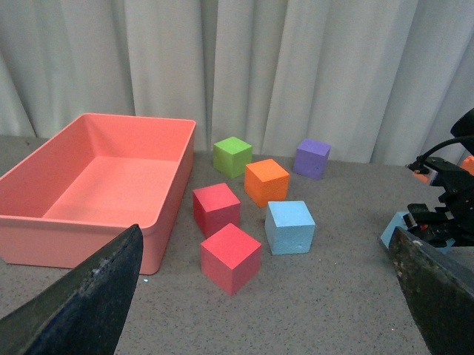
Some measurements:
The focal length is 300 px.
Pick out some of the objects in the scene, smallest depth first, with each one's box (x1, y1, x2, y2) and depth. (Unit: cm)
- red cube: [201, 223, 261, 296]; 37.3 cm
- red cube: [193, 183, 241, 238]; 45.6 cm
- orange cube: [244, 159, 290, 208]; 52.0 cm
- green cube: [213, 137, 252, 178]; 60.2 cm
- pink plastic bin: [0, 114, 196, 274]; 60.9 cm
- purple cube: [293, 138, 330, 180]; 63.0 cm
- orange cube: [461, 155, 474, 175]; 65.4 cm

